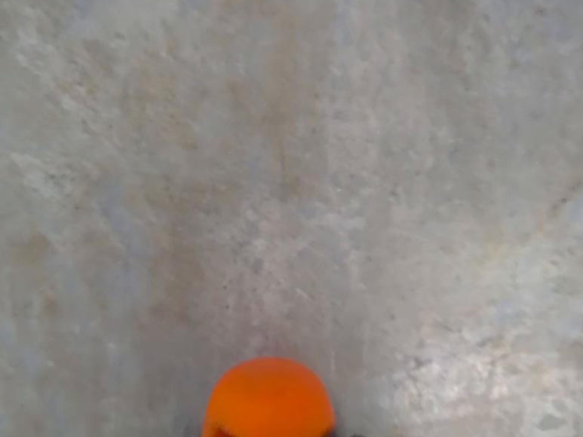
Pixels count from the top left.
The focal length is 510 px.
The depth of pixel [294, 388] is 81 millimeters.
From the lens, pixel [541, 142] is about 98 millimeters away.
The distance from the camera to pixel [115, 328] is 99 millimeters.
In this image, the depth of pixel [114, 373] is roughly 100 millimeters.
Measured from the camera, pixel [250, 59] is 93 millimeters away.
Pixel [294, 388] and pixel [541, 142] sit about 63 millimeters from each other.
